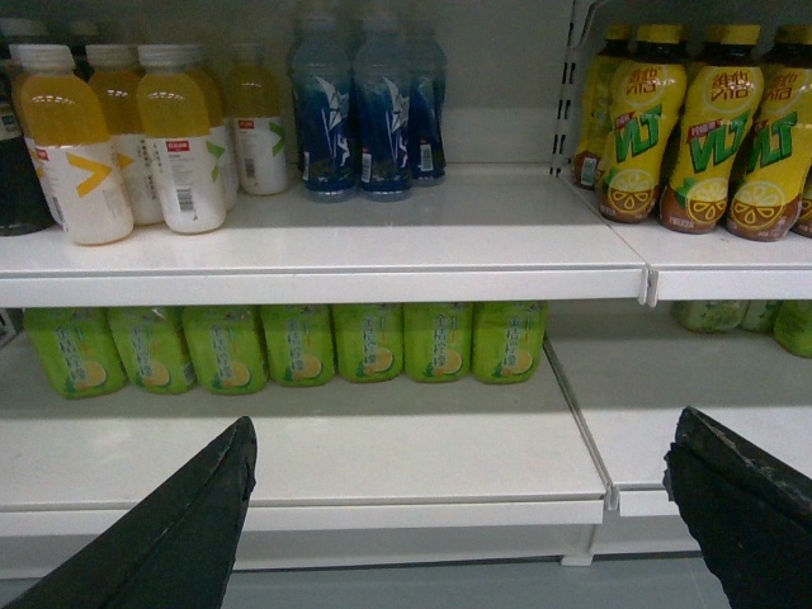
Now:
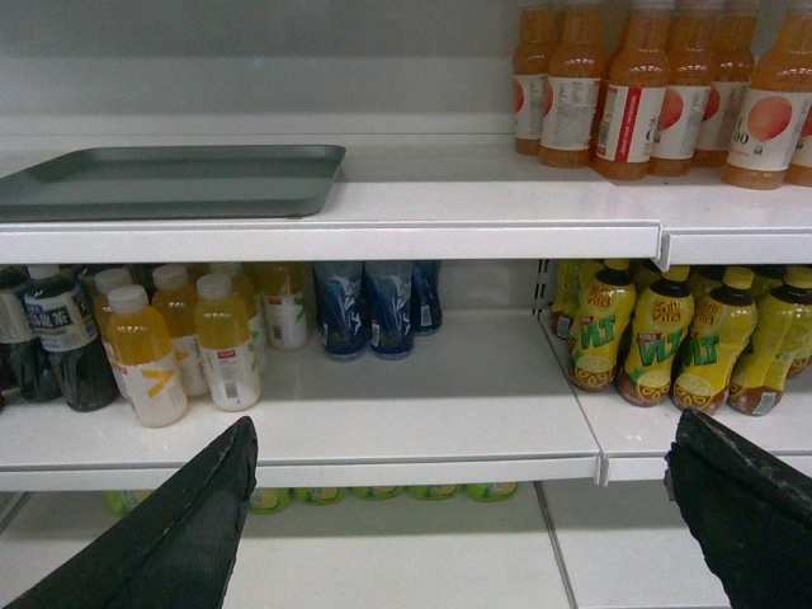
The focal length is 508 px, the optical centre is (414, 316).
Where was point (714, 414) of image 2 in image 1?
[782, 237]
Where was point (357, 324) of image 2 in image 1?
[344, 152]
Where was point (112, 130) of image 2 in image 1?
out of view
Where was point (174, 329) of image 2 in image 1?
[114, 122]
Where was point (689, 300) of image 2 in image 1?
[757, 71]
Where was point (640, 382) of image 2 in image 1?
[690, 196]
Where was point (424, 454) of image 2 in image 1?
[425, 265]
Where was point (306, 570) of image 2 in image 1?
[283, 448]
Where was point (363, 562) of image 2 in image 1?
[352, 441]
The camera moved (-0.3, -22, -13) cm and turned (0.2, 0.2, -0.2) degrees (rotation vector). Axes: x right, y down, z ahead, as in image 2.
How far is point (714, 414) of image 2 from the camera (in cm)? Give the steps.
Match in image 1: (782, 237)
Lens distortion: small
Corrected for the turn = (782, 237) rotated by (-0.2, -0.2, 0.2) degrees = (779, 240)
Parallax in y = 240 - 414 = -174 px
Pixels from centre = 240 - 316 = -76 px
Depth = (focal length × move down - pixels from centre × move ahead) / parallax = (508 × (-22) - (-76) × (-13)) / (-174) = (-11176 - 988) / (-174) = -12164 / (-174) = 69.9 cm
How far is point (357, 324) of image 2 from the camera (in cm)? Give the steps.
Match in image 1: (344, 152)
Lens distortion: small
Corrected for the turn = (344, 152) rotated by (-0.2, -0.2, 0.2) degrees = (343, 154)
Parallax in y = 154 - 324 = -170 px
Pixels from centre = 154 - 316 = -162 px
Depth = (focal length × move down - pixels from centre × move ahead) / parallax = (508 × (-22) - (-162) × (-13)) / (-170) = (-11176 - 2106) / (-170) = -13282 / (-170) = 78.1 cm
